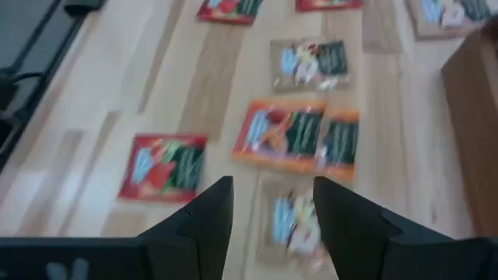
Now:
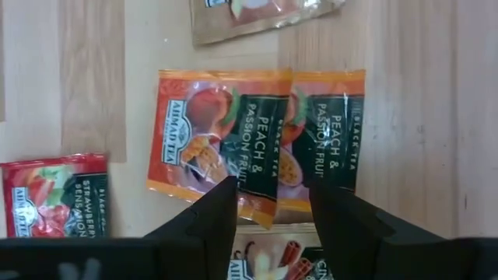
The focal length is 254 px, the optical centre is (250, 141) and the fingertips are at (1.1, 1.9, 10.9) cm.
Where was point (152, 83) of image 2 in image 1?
[244, 105]
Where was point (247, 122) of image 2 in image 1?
[300, 123]
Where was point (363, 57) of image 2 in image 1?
[358, 107]
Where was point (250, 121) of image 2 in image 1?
[302, 122]
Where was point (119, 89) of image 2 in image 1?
[223, 106]
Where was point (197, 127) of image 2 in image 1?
[271, 124]
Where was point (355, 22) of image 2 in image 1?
[353, 93]
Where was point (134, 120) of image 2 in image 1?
[228, 122]
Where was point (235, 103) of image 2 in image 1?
[294, 115]
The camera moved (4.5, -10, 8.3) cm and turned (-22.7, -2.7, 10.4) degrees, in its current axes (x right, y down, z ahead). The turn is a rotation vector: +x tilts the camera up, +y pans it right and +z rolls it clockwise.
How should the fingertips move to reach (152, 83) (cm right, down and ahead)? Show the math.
In image 1: (244, 105)
Lens distortion: small
Without the rotation = (244, 105) rotated by (22.7, 2.7, -10.4) degrees = (239, -9)
Parallax in y = -9 - 83 = -92 px
Pixels from centre = -9 - 141 = -150 px
Depth = (focal length * move down - pixels from centre * move ahead) / parallax = (254 * (-10) - (-150) * 8.3) / (-92) = (-2540 - (-1245)) / (-92) = -1295 / (-92) = 14.1 cm
Right of the camera = (x - centre x) * depth / focal length = (152 - 250) * 14.1 / 254 = -5.4 cm
Down from the camera = (y - centre y) * depth / focal length = (83 - 141) * 14.1 / 254 = -3.2 cm
Offset = (right, down, depth) - fingertips = (-5.4, -3.2, 14.1) - (1.1, 1.9, 10.9) = (-6.5, -5.1, 3.2) cm
Would the fingertips close on that exact spot? no
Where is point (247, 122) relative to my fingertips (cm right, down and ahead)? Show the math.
In image 1: (300, 123)
Lens distortion: small
Without the rotation = (300, 123) rotated by (22.7, 2.7, -10.4) degrees = (305, 1)
Parallax in y = 1 - 122 = -121 px
Pixels from centre = 1 - 141 = -140 px
Depth = (focal length * move down - pixels from centre * move ahead) / parallax = (254 * (-10) - (-140) * 8.3) / (-121) = (-2540 - (-1162)) / (-121) = -1378 / (-121) = 11.4 cm
Right of the camera = (x - centre x) * depth / focal length = (247 - 250) * 11.4 / 254 = -0.1 cm
Down from the camera = (y - centre y) * depth / focal length = (122 - 141) * 11.4 / 254 = -0.9 cm
Offset = (right, down, depth) - fingertips = (-0.1, -0.9, 11.4) - (1.1, 1.9, 10.9) = (-1.2, -2.8, 0.5) cm
Would the fingertips close on that exact spot? no
